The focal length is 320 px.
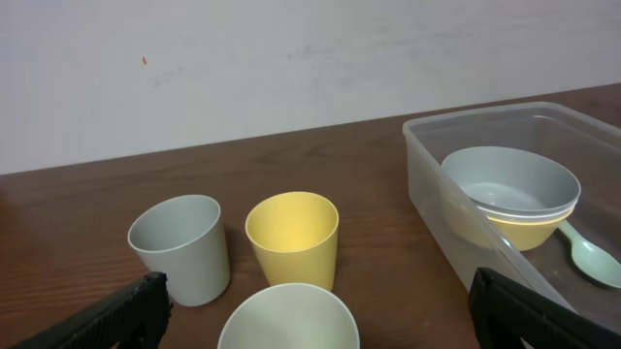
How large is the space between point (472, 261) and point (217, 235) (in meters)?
0.215

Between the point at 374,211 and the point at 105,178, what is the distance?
44.3 centimetres

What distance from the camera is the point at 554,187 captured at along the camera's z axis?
31.4cm

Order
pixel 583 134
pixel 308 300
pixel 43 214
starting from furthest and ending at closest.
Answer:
pixel 43 214, pixel 583 134, pixel 308 300

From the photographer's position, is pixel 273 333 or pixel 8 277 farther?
pixel 8 277

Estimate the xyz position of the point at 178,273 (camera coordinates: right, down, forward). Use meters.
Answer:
(-0.111, 0.081, 0.258)

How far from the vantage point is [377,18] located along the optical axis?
1.678 ft

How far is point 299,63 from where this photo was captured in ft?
1.748

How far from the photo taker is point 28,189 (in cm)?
51.7

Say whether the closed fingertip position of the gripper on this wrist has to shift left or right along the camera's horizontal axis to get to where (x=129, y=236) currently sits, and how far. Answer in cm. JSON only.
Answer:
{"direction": "left", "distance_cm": 14.9}

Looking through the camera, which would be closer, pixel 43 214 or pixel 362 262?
pixel 362 262

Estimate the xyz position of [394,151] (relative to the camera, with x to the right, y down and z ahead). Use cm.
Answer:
(12.9, -3.8, 50.2)

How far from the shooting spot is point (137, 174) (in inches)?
20.53

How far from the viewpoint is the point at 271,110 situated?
56.9 cm

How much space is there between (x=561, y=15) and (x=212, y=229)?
2.193 feet

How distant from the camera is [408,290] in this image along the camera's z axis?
0.942ft

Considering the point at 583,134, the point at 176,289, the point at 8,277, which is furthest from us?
the point at 8,277

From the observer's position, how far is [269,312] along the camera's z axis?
0.676 ft

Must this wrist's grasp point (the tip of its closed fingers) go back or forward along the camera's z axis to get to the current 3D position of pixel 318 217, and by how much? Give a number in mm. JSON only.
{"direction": "forward", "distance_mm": 189}

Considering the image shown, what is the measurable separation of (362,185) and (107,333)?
0.381m

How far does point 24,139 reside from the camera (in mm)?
546

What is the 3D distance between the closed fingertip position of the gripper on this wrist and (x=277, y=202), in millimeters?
195

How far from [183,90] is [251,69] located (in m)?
0.122

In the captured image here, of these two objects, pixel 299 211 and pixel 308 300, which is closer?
pixel 308 300

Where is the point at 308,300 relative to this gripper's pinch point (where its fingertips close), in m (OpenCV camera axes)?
(-0.002, 0.047, 0.109)

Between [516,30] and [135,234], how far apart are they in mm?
654

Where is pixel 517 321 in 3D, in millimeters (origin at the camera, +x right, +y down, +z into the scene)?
(42, 30, 64)
